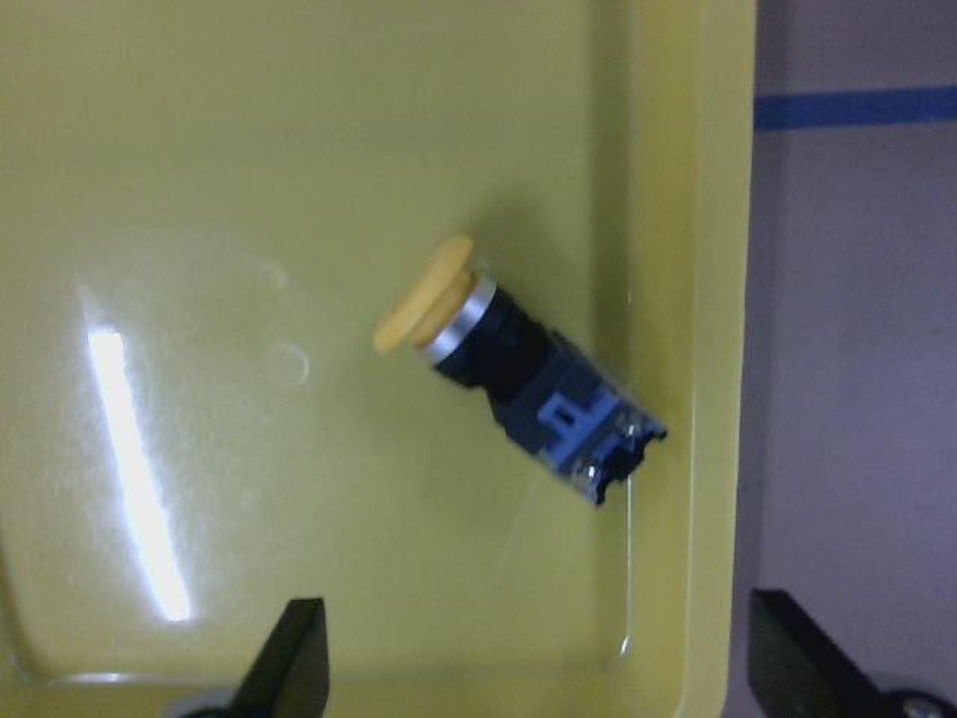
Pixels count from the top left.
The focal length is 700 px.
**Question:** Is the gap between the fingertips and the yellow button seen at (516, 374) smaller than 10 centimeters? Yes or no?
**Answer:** yes

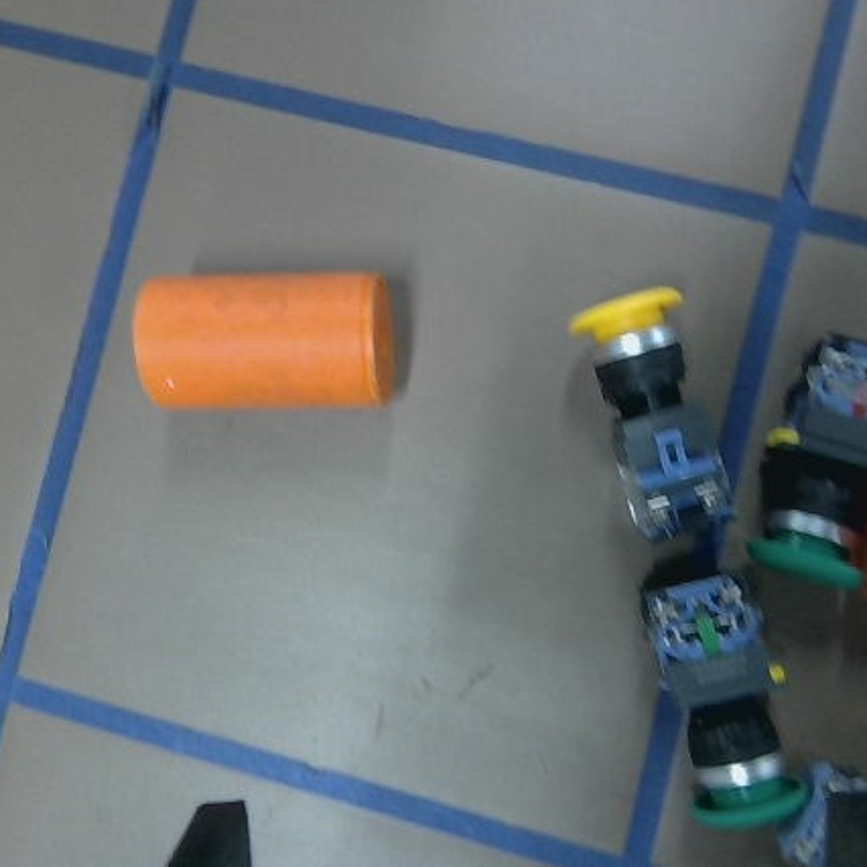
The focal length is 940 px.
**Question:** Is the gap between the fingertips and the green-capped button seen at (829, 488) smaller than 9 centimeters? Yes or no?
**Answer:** no

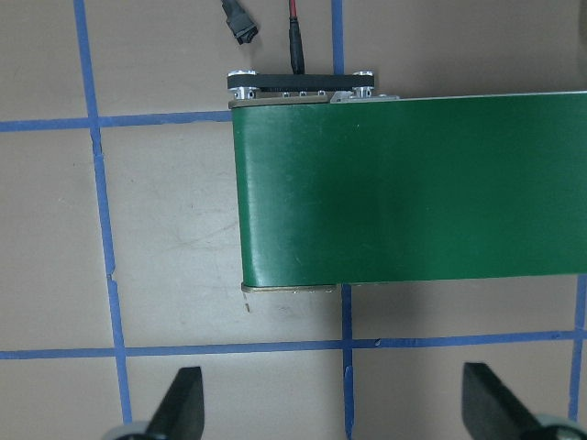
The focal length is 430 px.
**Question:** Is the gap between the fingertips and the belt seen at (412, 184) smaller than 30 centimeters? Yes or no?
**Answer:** yes

